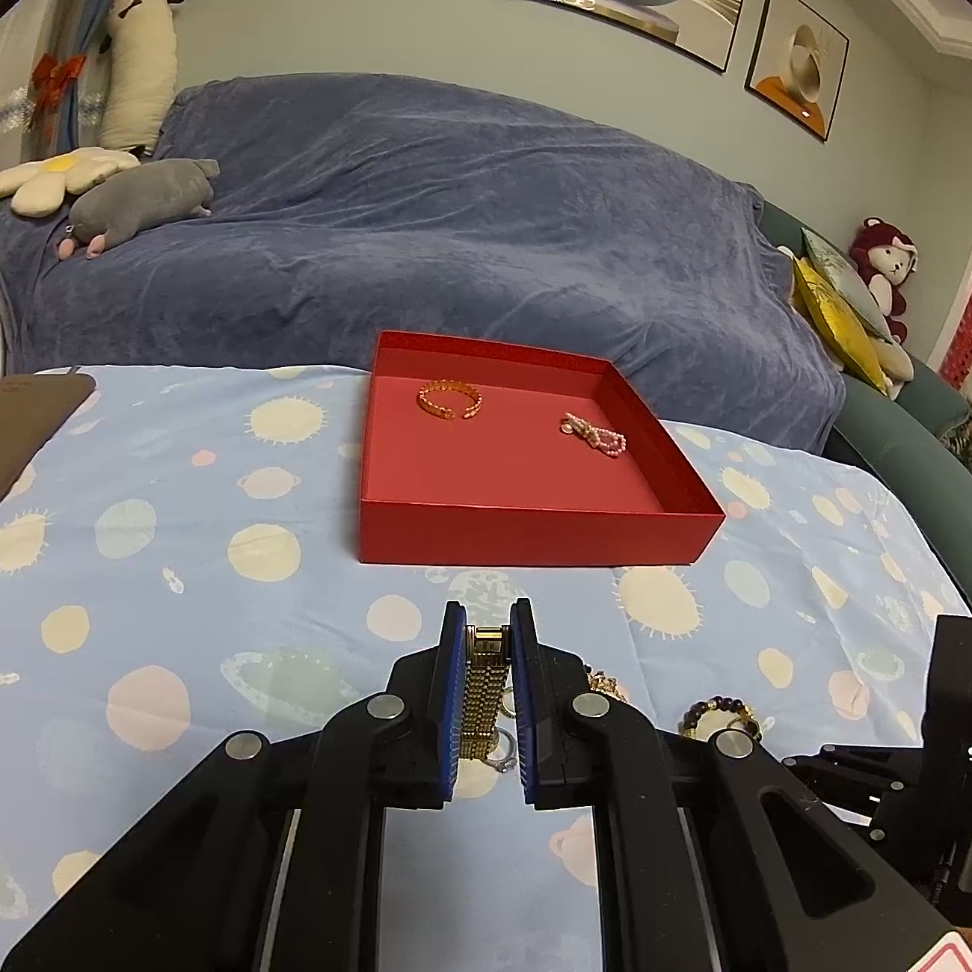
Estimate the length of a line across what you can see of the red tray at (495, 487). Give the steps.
True size ≈ 25.3 cm
Edge pixels: (364, 446), (685, 458)
Size in pixels = √((685 - 364)² + (458 - 446)²) = 321 px
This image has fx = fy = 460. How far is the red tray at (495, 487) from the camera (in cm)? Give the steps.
Depth = focal length × true size / size in pixels = 460 × 25.3 / 321 = 36.3 cm
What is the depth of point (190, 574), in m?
0.221
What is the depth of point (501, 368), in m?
0.447
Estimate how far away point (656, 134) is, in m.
1.190
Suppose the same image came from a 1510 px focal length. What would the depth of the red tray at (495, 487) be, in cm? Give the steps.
Depth = focal length × true size / size in pixels = 1510 × 25.3 / 321 = 119.0 cm
